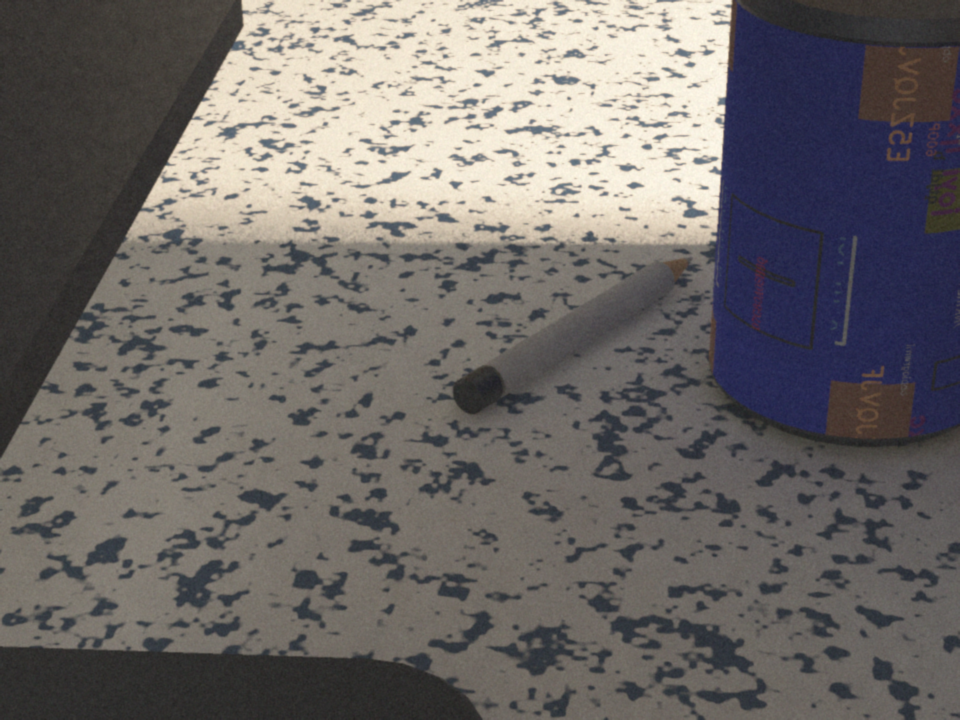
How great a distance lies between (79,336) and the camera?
0.488 metres

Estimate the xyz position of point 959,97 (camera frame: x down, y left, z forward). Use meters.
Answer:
(-0.058, -0.106, 0.386)

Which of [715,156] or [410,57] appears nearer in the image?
[715,156]

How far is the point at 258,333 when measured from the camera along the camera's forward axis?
489 mm

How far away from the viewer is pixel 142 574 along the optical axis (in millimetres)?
390

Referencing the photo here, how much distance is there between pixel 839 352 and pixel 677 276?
9.6cm

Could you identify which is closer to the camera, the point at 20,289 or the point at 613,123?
the point at 20,289

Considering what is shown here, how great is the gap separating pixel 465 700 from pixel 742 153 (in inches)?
6.09

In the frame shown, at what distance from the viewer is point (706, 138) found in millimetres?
613

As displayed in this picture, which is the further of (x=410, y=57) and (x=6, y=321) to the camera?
(x=410, y=57)

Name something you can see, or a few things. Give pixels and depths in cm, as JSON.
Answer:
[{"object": "pen", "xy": [565, 336], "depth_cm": 46.9}]

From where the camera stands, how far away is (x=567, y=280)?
1.695 ft

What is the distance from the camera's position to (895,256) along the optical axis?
404 mm

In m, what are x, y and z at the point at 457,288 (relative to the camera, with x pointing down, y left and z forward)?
(-0.021, 0.007, 0.513)

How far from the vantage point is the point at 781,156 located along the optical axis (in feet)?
1.328

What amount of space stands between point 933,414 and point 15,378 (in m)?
0.231

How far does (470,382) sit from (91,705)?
0.144 m

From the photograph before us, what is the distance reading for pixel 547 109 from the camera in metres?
0.638
